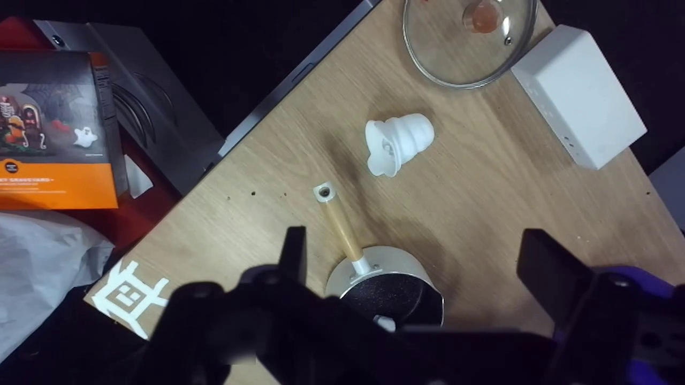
What is the depth value of the surface at (x=597, y=28)?
Answer: 136.8 cm.
What's the depth to the surface at (x=54, y=307)?
Answer: 67.1 cm.
Please report the distance between the lens and the surface at (x=170, y=82).
Answer: 110.7 cm.
Range to the lid at (x=454, y=46)?
Answer: 51.1 cm.
Depth-wise, how much farther is the surface at (x=78, y=263) than the surface at (x=597, y=348)?
Answer: 60.9 cm.
Would the surface at (x=654, y=173) be more than 360 cm from the camera in this shot?
Answer: No.
